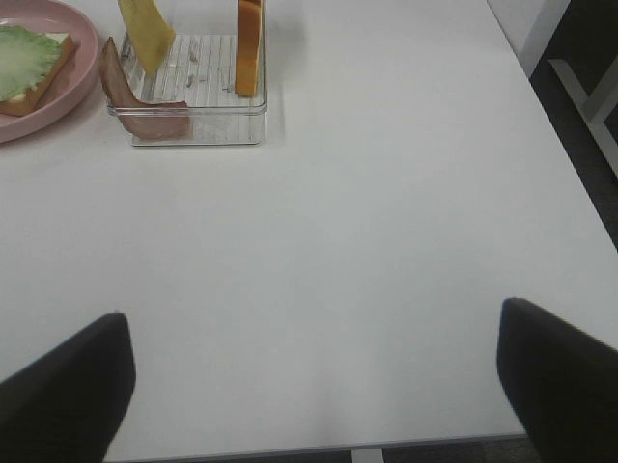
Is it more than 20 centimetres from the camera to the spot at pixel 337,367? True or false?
true
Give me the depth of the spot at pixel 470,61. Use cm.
around 53.7 centimetres
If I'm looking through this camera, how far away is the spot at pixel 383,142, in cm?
around 46.0 centimetres
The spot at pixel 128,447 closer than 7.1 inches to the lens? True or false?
false
